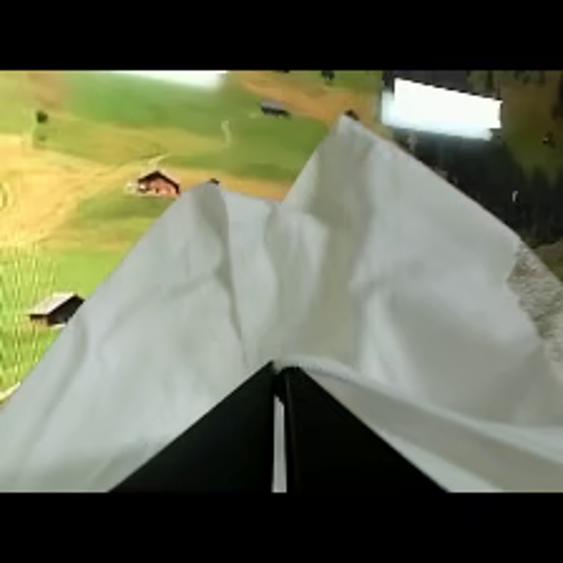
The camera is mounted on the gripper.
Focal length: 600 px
depth of the spot at pixel (74, 167)
I need it in centimetres.
Answer: 29.6 centimetres
What's the distance to the spot at pixel (33, 257) from the camera position? I need it in centimetres.
Answer: 28.8 centimetres
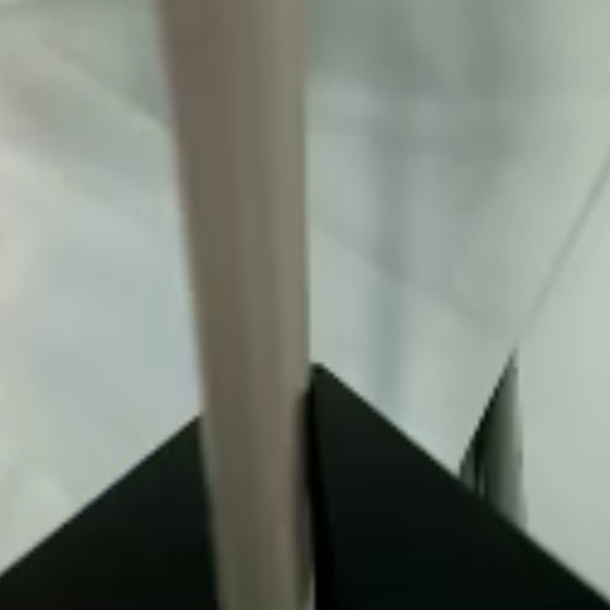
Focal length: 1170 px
depth of the spot at pixel (525, 336)
I need it in centimetres.
Answer: 27.2 centimetres
What's the distance to the spot at pixel (128, 176) from the camera position? I need it in centimetres.
Answer: 24.7 centimetres
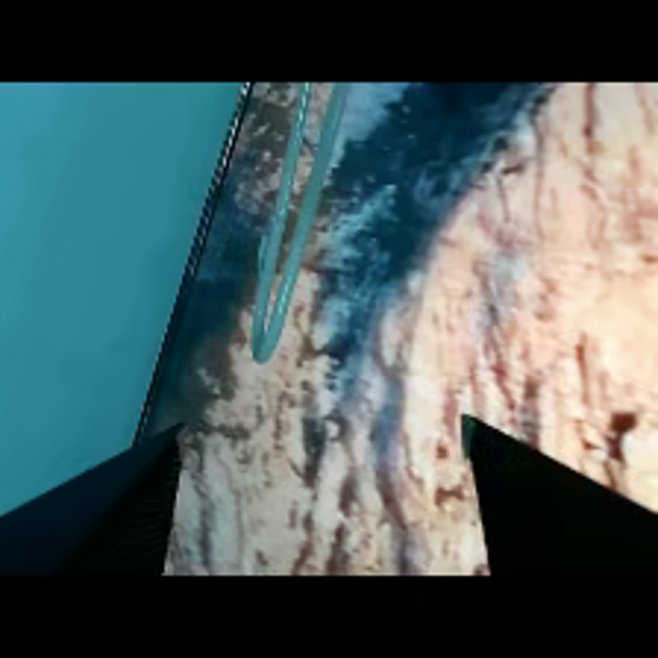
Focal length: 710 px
depth of the spot at pixel (574, 171)
I need it in centimetres.
Answer: 29.3 centimetres
What's the distance to the spot at pixel (609, 107) from the camera position? I need it in centimetres.
Answer: 28.8 centimetres
